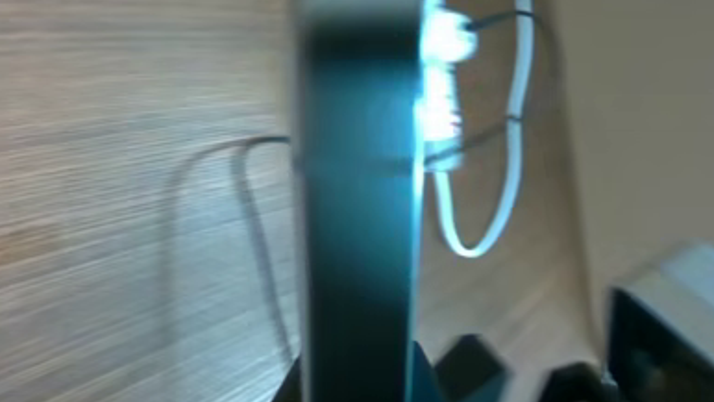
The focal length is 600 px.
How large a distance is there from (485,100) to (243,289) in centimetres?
39.8

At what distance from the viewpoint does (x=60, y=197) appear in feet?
1.069

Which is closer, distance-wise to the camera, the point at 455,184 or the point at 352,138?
the point at 352,138

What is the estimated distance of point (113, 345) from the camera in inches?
13.70

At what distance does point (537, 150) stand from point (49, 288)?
632 mm

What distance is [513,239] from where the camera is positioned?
2.405 feet

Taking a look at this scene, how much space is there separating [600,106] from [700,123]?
132 millimetres

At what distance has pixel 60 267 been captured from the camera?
0.326m

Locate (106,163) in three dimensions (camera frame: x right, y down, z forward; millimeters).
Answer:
(-144, -22, 346)

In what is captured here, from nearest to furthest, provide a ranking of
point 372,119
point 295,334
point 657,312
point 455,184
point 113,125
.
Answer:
point 372,119, point 657,312, point 113,125, point 295,334, point 455,184

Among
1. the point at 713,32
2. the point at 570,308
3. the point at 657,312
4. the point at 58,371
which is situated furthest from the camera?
the point at 570,308

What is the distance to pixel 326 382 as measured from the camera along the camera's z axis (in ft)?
0.196

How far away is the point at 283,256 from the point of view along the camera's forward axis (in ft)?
1.468

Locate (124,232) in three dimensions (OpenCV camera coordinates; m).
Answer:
(-0.136, 0.018, 0.354)

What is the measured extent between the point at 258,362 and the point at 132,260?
122 millimetres

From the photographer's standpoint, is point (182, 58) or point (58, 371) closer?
point (58, 371)

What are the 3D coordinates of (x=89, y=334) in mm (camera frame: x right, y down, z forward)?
(-147, 73, 338)

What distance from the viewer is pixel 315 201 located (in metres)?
0.053

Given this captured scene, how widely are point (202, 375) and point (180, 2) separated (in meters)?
0.241

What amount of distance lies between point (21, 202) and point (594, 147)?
2.511 feet

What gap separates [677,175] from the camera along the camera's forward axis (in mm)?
804

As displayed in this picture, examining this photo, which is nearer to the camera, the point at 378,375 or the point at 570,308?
the point at 378,375

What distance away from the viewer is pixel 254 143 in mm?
429
